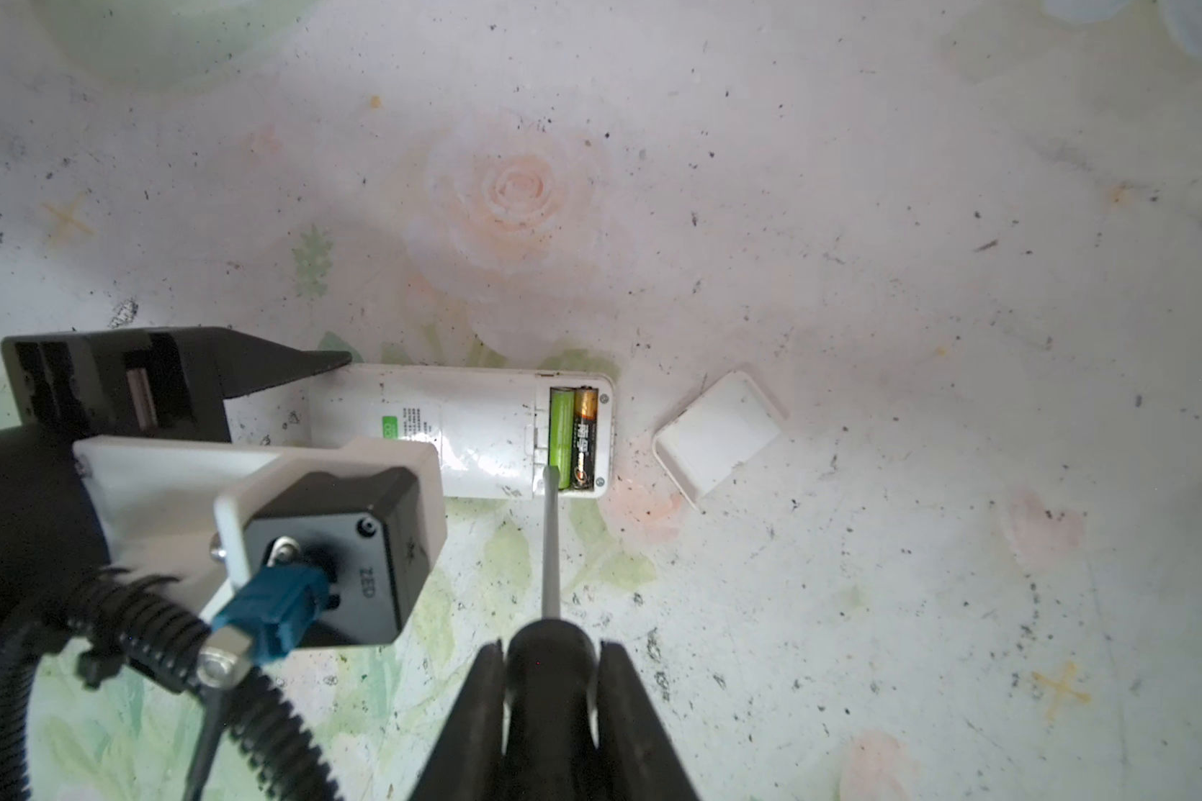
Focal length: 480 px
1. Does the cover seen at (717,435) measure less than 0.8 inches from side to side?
nope
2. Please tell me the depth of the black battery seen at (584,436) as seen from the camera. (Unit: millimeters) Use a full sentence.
In this image, the depth of the black battery seen at (584,436) is roughly 214 millimeters.
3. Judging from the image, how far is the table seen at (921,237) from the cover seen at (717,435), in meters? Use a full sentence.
The Euclidean distance from the table seen at (921,237) to the cover seen at (717,435) measures 0.129 meters.
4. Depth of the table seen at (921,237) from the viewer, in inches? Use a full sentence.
The table seen at (921,237) has a depth from the camera of 8.9 inches.
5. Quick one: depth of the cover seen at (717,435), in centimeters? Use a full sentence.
The estimated depth of the cover seen at (717,435) from the camera is 22.3 centimeters.
